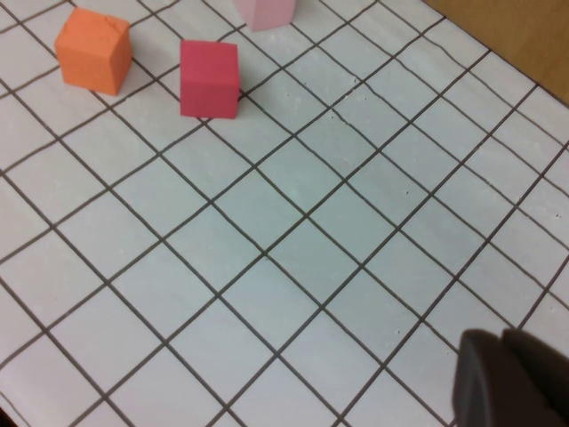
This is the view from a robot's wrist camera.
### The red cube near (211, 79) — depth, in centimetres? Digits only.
34.6

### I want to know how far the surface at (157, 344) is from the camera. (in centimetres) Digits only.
29.8

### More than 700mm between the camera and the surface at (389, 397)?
no

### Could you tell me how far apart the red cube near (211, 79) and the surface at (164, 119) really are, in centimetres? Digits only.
4.6

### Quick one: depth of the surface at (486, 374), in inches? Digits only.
3.7

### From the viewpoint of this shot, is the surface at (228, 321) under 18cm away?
no

